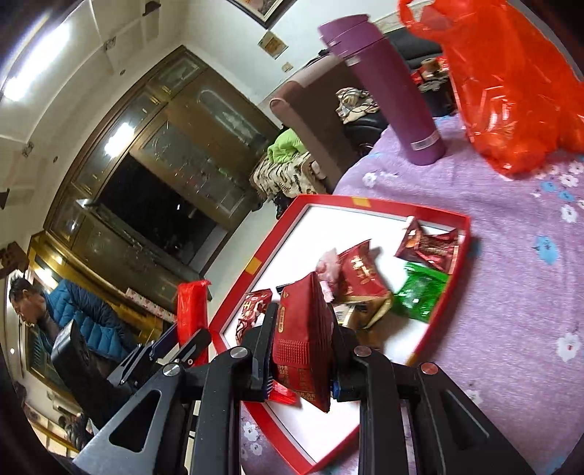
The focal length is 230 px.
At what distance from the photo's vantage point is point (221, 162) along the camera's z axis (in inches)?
107.84

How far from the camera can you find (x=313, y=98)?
104.3 centimetres

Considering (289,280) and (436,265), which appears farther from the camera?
(289,280)

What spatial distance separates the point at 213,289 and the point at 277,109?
2070 millimetres

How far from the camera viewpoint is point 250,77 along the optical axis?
223.1 cm

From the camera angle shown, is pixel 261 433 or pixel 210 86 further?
pixel 210 86

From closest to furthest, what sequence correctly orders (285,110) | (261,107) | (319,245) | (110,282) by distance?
(319,245) → (285,110) → (110,282) → (261,107)

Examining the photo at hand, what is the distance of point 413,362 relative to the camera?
0.141 m

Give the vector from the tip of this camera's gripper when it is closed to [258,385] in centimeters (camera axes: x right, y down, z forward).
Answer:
(-1.4, 0.7, -6.6)

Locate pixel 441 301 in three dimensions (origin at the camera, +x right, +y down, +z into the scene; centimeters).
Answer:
(10.3, 3.5, 13.5)

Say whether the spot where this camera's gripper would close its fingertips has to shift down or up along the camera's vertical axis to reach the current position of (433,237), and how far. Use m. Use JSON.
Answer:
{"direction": "up", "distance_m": 0.049}

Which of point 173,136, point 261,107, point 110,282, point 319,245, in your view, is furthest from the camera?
point 261,107

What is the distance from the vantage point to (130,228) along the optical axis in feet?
6.979

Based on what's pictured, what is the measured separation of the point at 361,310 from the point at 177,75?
11.514ft

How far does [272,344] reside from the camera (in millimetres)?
76

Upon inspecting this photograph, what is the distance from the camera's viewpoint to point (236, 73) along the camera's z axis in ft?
7.494

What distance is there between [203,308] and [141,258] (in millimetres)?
2654

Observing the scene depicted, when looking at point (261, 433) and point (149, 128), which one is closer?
point (261, 433)

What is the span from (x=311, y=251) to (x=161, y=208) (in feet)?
9.894

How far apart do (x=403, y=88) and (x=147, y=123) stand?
312.9 centimetres

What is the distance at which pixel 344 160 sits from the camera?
1.295 meters

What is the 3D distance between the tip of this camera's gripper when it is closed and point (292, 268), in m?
0.179

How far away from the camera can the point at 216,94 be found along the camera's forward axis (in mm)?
2395

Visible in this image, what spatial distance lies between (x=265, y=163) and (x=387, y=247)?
236.0 centimetres

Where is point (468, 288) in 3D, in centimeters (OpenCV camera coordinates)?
(14.2, 3.0, 14.6)

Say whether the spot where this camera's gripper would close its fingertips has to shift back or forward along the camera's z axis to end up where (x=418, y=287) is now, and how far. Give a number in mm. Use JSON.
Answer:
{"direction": "forward", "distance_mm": 33}

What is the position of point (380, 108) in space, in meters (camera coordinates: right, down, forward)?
(0.107, -0.185, 0.234)
